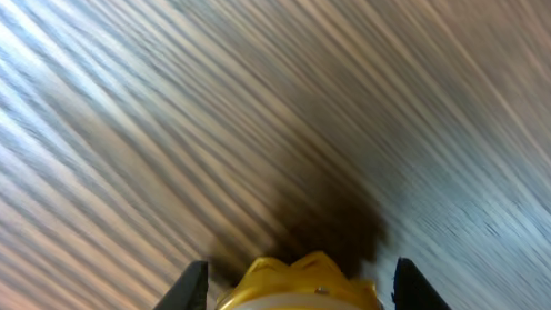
What's the distance to the surface at [503, 252] from the camera position?
Answer:
Approximately 9.7 cm.
What's the distance to the surface at [68, 160] from the camera position?
Answer:
Approximately 9.2 cm.
What's the distance to the surface at [259, 158] from the camera position?
Answer:
Approximately 8.9 cm.
What's the distance to the surface at [304, 252] from the camera position?
Answer:
Approximately 10.0 cm.
What's the distance to the surface at [350, 285] from the camera position?
Answer:
Approximately 8.9 cm.
What's the distance to the surface at [304, 208] from the camera position?
Answer:
Approximately 9.4 cm.
What's the distance from my viewpoint to the surface at [466, 253]?
Answer:
Approximately 9.8 cm.
